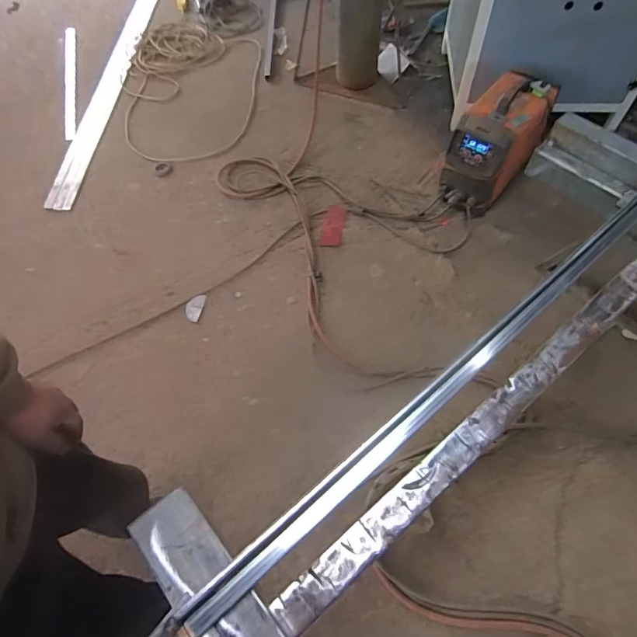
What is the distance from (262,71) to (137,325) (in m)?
1.569

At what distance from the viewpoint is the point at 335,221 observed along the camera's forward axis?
5.875 feet

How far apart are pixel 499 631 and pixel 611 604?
313mm

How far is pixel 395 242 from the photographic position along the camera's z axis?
173.8 cm

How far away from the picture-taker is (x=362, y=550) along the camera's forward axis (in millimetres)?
564

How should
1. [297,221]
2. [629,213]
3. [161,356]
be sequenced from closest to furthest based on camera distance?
[629,213] < [161,356] < [297,221]

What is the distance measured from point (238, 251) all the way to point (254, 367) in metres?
0.518

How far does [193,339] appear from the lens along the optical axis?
154.7 centimetres

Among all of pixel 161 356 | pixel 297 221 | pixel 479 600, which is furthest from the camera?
pixel 297 221

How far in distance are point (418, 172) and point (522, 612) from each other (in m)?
1.639

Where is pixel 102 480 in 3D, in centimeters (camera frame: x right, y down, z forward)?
(-42.7, 32.0, 85.7)

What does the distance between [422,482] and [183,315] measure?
3.942ft

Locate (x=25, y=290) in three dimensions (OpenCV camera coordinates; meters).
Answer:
(-1.159, -0.109, 1.714)

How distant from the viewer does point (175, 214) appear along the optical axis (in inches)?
73.11

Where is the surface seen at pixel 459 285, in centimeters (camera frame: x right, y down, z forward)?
(53.8, -12.6, 165.3)

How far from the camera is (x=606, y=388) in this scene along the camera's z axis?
1.433m

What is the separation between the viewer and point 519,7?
1.664m

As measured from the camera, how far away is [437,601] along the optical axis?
3.704ft

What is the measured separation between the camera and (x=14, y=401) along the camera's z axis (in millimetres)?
503

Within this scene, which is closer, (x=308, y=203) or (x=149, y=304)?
(x=149, y=304)

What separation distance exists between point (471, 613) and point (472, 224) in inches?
52.71

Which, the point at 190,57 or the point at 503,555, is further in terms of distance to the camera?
the point at 190,57

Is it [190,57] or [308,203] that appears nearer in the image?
[308,203]
